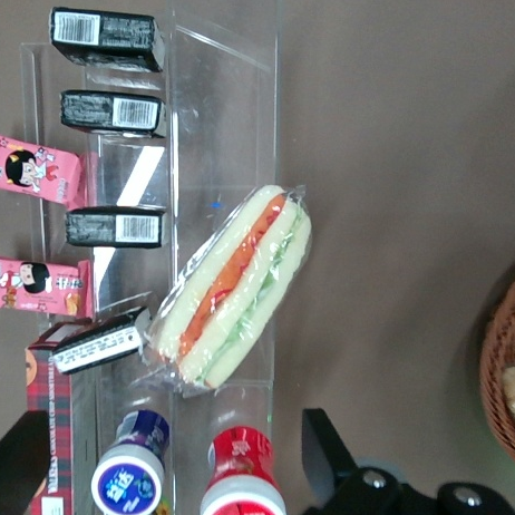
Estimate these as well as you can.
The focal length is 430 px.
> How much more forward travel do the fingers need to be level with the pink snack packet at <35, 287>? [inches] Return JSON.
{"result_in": 10.3}
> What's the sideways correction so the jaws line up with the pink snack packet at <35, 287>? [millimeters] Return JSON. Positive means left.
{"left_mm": 157}
